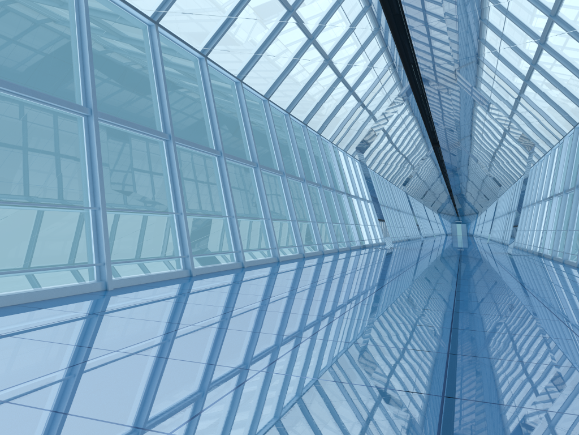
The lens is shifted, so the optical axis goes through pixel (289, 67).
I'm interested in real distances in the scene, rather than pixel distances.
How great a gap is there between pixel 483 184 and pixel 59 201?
1438 inches

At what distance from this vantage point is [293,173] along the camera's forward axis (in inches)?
1264

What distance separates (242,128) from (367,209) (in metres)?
16.7

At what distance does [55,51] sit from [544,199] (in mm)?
47003

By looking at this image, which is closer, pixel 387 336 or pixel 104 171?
pixel 387 336

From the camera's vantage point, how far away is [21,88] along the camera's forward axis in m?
5.62

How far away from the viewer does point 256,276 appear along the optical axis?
25.8ft

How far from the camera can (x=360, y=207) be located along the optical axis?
21.1m

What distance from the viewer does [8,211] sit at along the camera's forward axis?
45364 mm

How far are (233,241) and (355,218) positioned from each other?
2857 cm

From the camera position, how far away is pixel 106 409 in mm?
2143

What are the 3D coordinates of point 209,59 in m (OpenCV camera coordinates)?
(-1.89, -0.20, 11.33)

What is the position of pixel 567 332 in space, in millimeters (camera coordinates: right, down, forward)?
(2424, 2300, 4176)

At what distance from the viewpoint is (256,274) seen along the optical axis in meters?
8.05

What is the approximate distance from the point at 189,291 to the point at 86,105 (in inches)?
113

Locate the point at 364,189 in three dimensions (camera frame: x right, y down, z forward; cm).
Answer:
(333, 538, 2127)

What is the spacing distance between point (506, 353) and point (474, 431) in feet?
5.28

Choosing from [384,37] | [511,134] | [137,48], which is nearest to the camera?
[384,37]

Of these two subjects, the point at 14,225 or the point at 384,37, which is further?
the point at 14,225

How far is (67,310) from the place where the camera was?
439 cm

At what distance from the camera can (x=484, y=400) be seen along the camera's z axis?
7.93ft

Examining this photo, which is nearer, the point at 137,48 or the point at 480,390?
the point at 480,390

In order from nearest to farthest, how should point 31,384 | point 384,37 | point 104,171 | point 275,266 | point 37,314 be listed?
point 31,384 → point 37,314 → point 384,37 → point 275,266 → point 104,171
